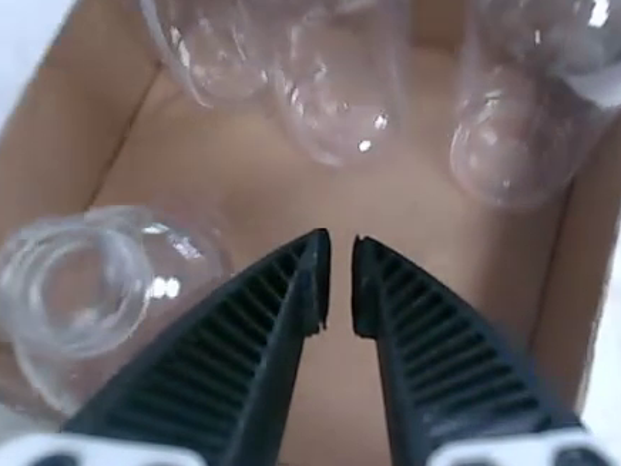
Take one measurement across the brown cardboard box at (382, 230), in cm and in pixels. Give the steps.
True size ≈ 15.7 cm
Endpoints: (27, 89), (599, 316)
Apparent size = √((599 − 27)² + (316 − 89)²) = 615 px
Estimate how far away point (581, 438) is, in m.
0.079
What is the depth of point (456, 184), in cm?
21.6
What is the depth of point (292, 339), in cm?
11.9
